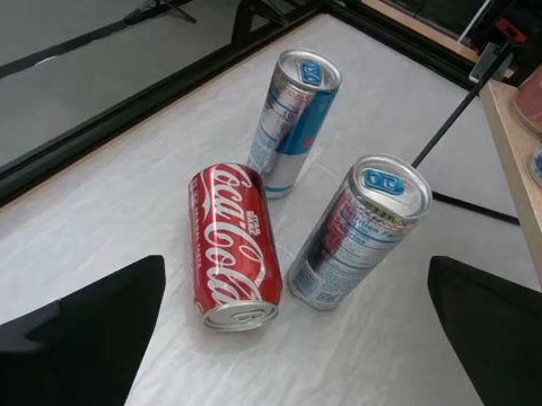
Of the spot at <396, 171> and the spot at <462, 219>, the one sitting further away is the spot at <462, 219>.
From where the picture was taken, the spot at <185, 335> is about 26.9 centimetres away.
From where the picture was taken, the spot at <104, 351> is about 7.4 centimetres away.
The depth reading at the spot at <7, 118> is 137.7 centimetres.
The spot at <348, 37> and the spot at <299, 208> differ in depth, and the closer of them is the spot at <299, 208>.
